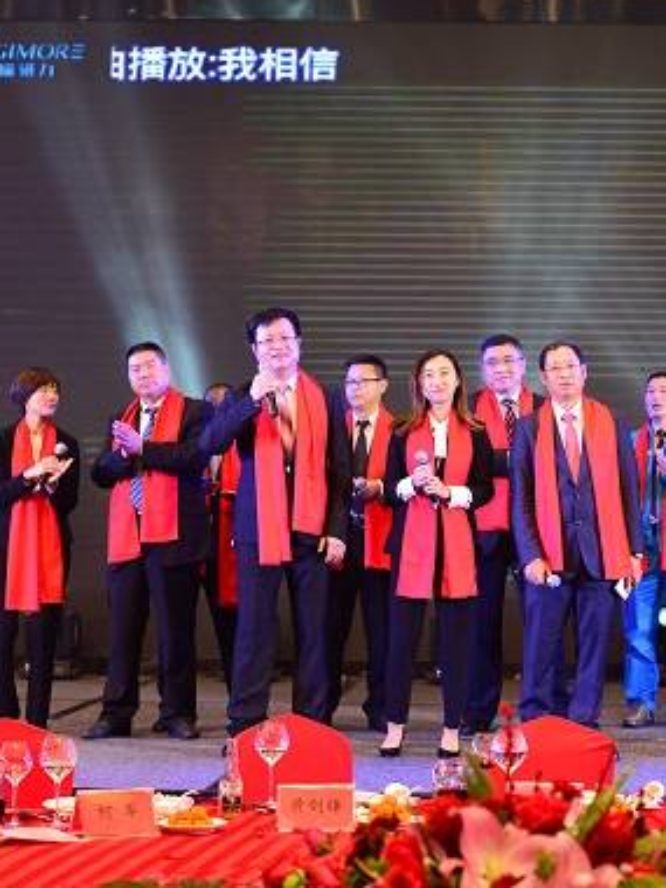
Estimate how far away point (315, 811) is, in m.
4.590
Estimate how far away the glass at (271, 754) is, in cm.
495.7
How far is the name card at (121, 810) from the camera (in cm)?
488.0
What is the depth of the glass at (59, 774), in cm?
490.0
